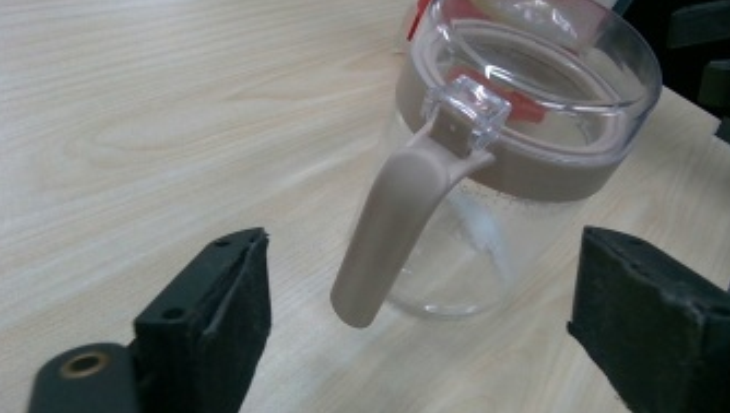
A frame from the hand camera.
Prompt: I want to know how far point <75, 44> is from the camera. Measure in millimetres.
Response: About 264 mm.

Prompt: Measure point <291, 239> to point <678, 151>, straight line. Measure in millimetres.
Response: About 302 mm.

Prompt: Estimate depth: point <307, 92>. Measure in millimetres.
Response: About 284 mm.

